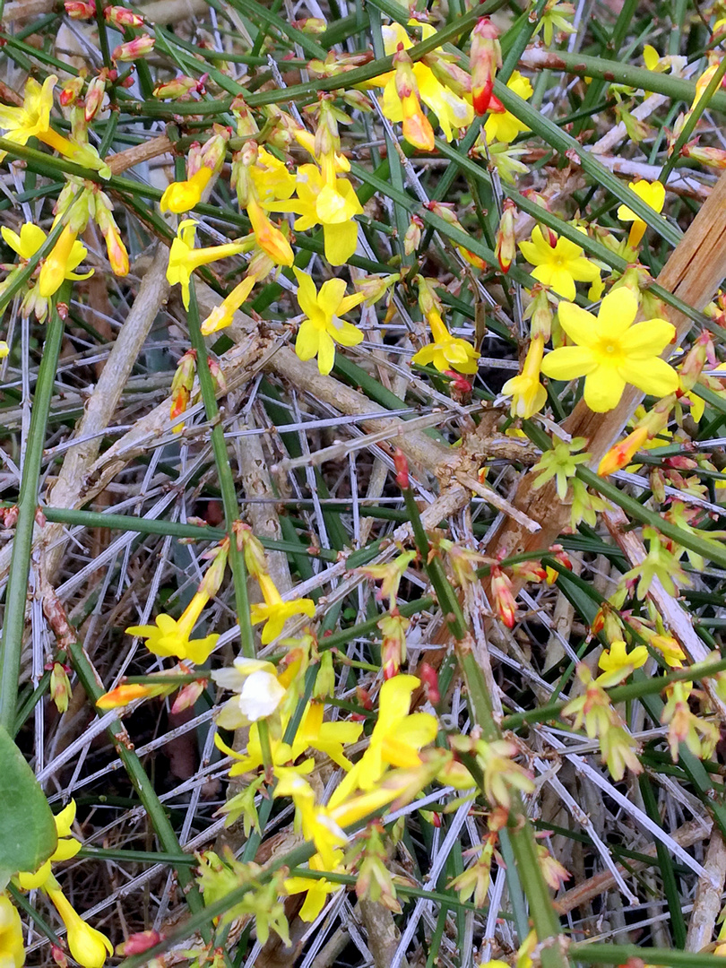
What's the yellow flower at pixel (613, 351)'s width? -> about 2.4 cm
Compute the norm of the vector from the flower bud at pixel (484, 63) to the yellow flower at pixel (613, 351). -> about 6.0 cm
So how long's the flower bud at pixel (484, 63)? -> about 1.8 cm
To pick up the flower bud at pixel (484, 63), how wide is it across? -> about 0.6 cm
